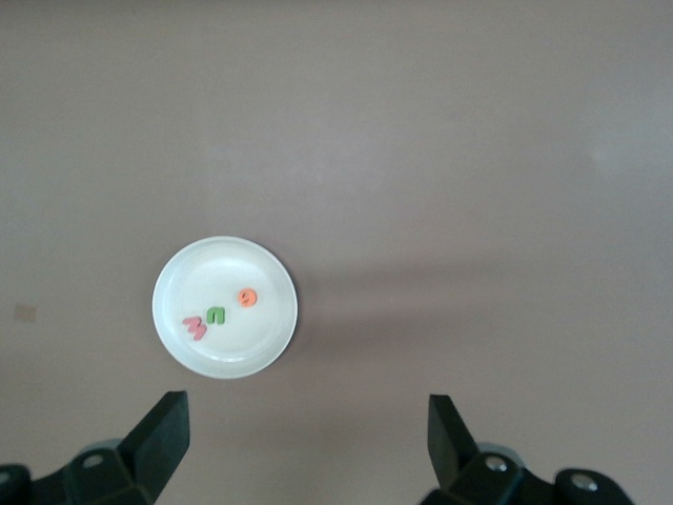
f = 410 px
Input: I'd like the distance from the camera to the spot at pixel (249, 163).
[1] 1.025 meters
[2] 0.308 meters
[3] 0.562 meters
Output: [3] 0.562 meters
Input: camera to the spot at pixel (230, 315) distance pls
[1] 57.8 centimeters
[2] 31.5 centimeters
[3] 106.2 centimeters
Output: [1] 57.8 centimeters
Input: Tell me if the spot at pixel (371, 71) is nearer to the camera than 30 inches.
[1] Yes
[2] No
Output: [1] Yes
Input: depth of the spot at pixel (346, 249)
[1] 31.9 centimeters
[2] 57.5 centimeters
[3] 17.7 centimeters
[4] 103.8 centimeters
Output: [2] 57.5 centimeters
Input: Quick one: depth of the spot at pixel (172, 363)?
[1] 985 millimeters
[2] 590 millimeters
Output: [2] 590 millimeters
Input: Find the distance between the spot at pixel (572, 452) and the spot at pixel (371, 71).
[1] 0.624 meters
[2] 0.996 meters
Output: [1] 0.624 meters
